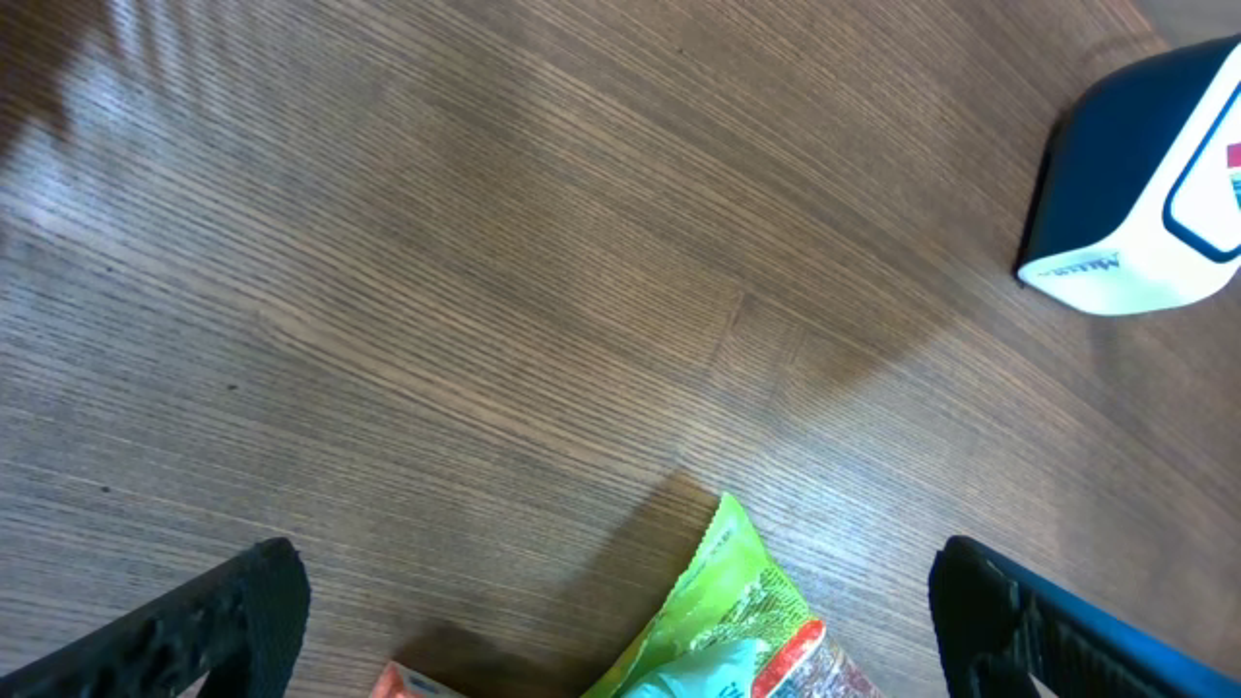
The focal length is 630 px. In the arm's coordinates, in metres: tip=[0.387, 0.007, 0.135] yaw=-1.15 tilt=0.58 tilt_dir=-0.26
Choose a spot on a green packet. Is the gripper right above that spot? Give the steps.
Green packet: pixel (733, 600)
Where the gripper would land: (464, 433)
Offset right in the image ≈ 0.109 m
Offset up in the image ≈ -0.073 m
Image right, in the arm's axes = (cos(yaw), sin(yaw)) = (cos(-1.15), sin(-1.15)) = (0.408, -0.913)
Image up, in the arm's axes = (-sin(yaw), cos(yaw)) = (0.913, 0.408)
Move = offset right · image right + offset up · image up = 0.109 · (0.408, -0.913) + (-0.073) · (0.913, 0.408) = (-0.022, -0.129) m
Goal = tip + move = (0.387, 0.007) + (-0.022, -0.129) = (0.365, -0.122) m
Length of the move = √((-0.022)² + (-0.129)²) = 0.131 m
Lined up (within 0.02 m)? 0.131 ≥ 0.02, so no
